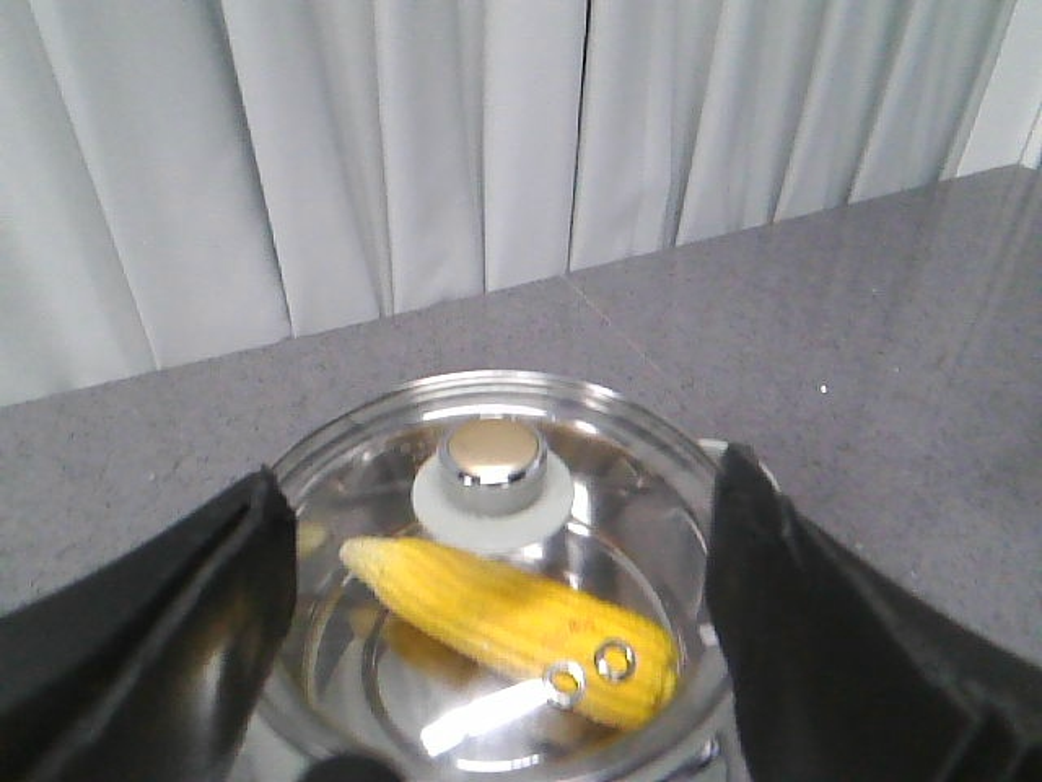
Does the round knob span less than 1.7 cm in width? No.
Take the corn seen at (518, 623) as the reference point: in the frame, is the round knob up or down from it? up
